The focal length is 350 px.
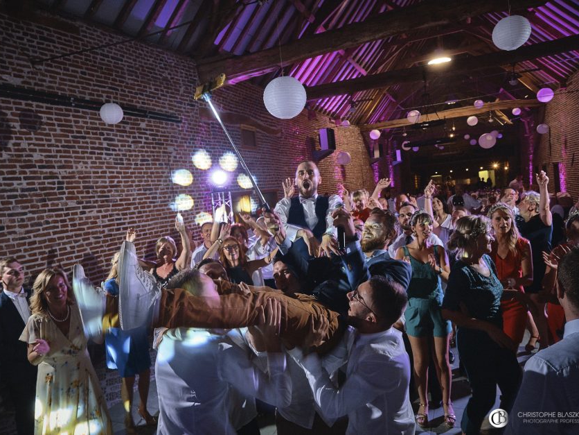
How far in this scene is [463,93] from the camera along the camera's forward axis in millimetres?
19623

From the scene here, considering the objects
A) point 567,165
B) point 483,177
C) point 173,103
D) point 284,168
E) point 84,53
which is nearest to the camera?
point 84,53

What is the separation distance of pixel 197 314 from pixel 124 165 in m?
4.75

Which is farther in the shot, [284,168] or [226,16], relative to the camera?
[284,168]

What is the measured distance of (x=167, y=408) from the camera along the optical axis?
1.76 metres

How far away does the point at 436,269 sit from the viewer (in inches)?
118

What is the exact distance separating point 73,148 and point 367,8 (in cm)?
893

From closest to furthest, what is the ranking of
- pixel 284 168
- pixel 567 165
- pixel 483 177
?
1. pixel 284 168
2. pixel 567 165
3. pixel 483 177

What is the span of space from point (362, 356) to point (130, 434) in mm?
2489

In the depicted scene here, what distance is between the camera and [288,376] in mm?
1549

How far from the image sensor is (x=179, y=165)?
5.98m

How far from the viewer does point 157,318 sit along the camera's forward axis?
0.90 metres

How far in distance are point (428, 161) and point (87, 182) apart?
985 inches

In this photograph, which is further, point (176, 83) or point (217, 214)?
point (176, 83)

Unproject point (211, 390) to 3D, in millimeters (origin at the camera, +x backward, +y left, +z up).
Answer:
(-1734, 390, -864)

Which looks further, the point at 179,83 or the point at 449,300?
the point at 179,83

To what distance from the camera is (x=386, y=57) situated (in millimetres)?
12471

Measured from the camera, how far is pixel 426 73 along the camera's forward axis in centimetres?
788

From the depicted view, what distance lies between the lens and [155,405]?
10.9 feet

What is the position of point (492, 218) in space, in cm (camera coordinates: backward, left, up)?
(-322, -185, -1)

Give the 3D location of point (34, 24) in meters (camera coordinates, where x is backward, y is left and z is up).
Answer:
(-4.08, 3.02, 2.28)

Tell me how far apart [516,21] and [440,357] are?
364 cm

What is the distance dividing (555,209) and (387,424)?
19.1 ft
